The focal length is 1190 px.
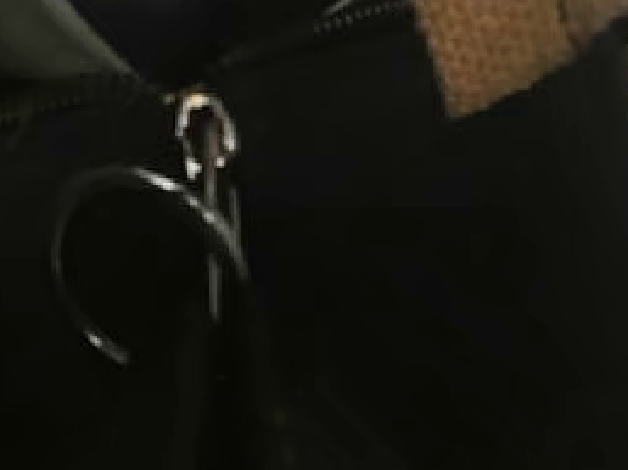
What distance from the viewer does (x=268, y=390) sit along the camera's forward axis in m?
0.099

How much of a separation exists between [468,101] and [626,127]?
0.020m

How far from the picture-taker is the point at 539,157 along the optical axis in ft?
0.470

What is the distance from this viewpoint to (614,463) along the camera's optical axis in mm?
138

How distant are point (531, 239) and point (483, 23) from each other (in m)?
0.027

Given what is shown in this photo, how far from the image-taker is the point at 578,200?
141mm

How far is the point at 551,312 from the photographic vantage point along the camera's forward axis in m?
0.142

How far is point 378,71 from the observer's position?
0.152 meters

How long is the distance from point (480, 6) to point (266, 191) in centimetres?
3.5

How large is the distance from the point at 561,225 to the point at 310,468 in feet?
0.209

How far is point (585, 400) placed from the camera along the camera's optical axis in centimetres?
14.0

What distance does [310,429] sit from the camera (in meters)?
0.093

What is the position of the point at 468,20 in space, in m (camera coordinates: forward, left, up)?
(0.149, -0.019, 0.027)

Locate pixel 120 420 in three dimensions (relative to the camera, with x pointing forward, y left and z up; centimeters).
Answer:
(9.4, 1.5, -1.4)

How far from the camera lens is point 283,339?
109mm

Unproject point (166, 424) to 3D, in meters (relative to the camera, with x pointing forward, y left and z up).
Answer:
(0.093, 0.011, -0.015)
